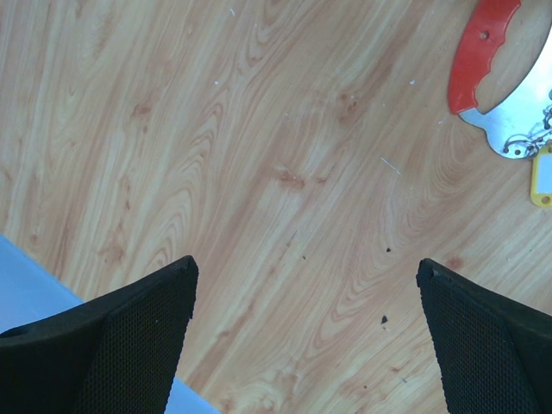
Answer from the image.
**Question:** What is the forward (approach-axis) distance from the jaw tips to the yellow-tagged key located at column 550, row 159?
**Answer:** About 0.134 m.

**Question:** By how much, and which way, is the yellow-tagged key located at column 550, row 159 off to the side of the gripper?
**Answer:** 0.186 m right.

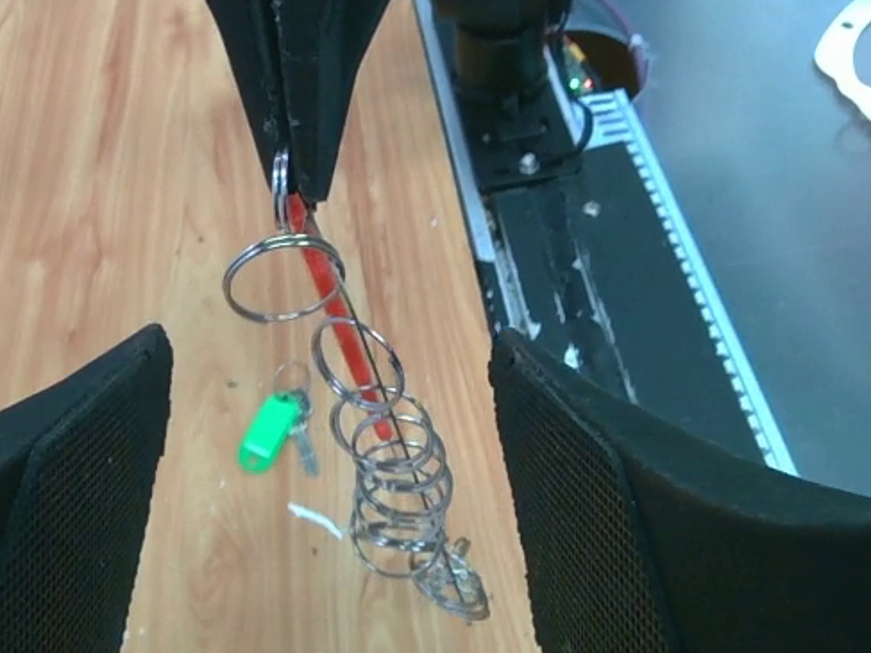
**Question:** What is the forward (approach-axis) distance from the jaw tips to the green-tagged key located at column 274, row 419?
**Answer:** About 0.120 m.

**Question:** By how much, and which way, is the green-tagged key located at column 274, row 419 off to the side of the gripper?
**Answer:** 0.032 m left.

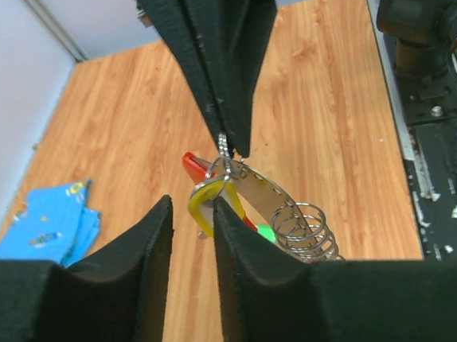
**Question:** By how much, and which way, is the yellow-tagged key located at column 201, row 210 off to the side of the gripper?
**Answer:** 0.005 m right.

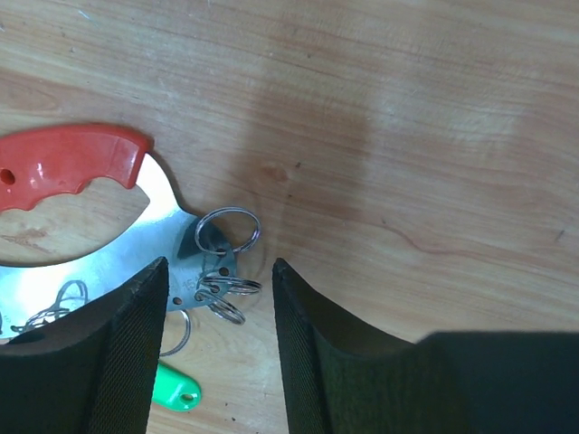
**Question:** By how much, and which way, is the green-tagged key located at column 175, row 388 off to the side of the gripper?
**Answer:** 0.023 m left.

